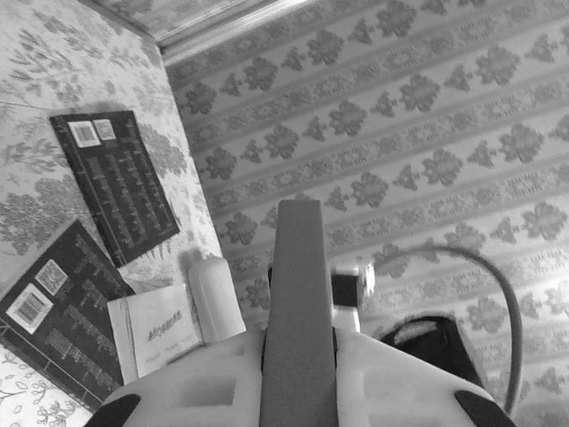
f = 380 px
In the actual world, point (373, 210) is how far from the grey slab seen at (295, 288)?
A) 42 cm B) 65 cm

B

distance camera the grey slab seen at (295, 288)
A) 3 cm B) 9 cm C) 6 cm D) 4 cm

B

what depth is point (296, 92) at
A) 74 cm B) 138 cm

A

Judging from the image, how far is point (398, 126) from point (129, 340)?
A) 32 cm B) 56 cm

B

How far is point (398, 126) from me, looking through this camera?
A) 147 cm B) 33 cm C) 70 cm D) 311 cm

C

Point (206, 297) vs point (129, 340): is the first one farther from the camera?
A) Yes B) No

A

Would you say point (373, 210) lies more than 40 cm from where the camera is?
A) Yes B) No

A

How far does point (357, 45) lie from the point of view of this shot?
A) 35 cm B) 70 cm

B

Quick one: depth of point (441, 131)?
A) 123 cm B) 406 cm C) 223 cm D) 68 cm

D

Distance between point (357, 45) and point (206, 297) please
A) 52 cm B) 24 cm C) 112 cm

A

